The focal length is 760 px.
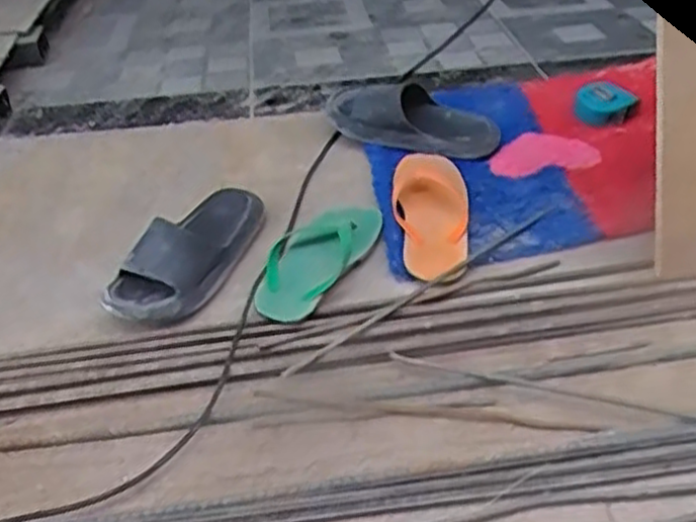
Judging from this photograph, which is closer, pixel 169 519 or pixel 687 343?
pixel 169 519

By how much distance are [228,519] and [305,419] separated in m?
0.15

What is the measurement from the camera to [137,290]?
3.069ft

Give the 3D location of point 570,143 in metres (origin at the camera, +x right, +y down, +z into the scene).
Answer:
(0.344, -0.183, 1.179)

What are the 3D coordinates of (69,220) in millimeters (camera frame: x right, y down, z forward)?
(-405, -59, 1090)

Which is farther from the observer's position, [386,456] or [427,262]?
[427,262]

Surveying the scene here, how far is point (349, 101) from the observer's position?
3.975 feet

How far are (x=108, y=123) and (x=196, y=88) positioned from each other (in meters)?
0.23

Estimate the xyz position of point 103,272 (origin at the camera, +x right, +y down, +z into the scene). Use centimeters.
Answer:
(-34.8, 1.7, 106.9)

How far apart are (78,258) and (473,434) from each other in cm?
61.1

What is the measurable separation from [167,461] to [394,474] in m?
0.23

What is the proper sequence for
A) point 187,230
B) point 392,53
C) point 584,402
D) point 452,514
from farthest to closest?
point 392,53
point 187,230
point 584,402
point 452,514

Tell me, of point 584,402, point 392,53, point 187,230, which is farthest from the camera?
point 392,53

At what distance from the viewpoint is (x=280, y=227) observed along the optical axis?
107.2cm

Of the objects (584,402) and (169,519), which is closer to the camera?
(169,519)

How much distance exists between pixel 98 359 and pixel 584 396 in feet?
1.80

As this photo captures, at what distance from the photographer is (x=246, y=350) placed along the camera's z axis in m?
0.88

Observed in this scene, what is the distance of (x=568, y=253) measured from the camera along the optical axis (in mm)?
1011

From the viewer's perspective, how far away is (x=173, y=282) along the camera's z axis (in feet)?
3.08

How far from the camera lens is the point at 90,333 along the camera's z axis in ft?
3.02

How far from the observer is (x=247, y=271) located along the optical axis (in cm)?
100.9

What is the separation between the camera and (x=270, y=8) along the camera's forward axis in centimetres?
194.6

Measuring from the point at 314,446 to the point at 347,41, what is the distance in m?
1.08
